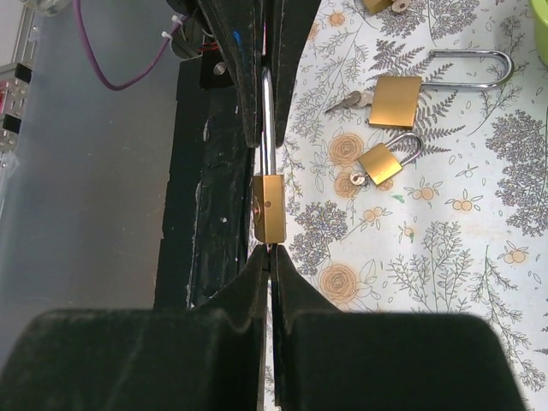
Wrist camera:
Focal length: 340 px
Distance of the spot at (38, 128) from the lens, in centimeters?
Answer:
Approximately 62.0 cm.
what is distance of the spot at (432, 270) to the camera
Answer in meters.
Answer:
0.319 m.
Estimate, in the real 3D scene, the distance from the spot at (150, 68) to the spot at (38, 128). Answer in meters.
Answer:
I'd say 0.271 m.
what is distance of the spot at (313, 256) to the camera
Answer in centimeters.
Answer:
Roughly 36.7 cm from the viewpoint.
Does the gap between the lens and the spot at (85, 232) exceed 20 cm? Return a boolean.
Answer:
True
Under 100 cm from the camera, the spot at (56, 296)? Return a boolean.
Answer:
True
